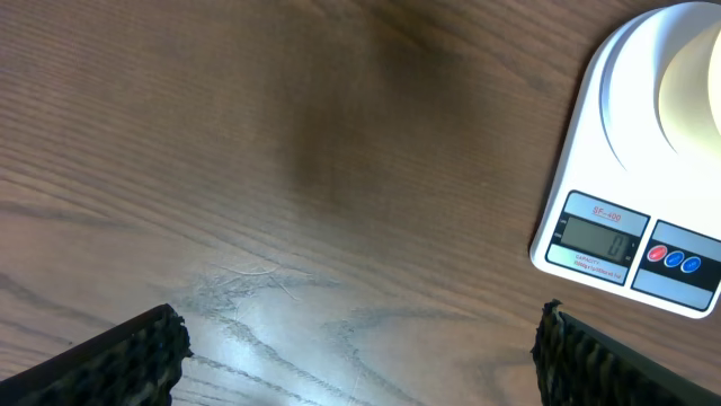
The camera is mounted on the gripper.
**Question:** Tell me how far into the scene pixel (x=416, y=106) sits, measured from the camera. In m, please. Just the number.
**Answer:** 0.267

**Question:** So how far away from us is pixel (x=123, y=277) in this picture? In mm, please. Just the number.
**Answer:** 243

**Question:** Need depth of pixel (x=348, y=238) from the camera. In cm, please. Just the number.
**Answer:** 26.1

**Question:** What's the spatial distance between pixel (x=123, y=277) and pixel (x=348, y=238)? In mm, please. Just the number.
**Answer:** 154

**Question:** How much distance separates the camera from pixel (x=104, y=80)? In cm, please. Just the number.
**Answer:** 24.3

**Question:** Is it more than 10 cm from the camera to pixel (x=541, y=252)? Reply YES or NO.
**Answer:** YES

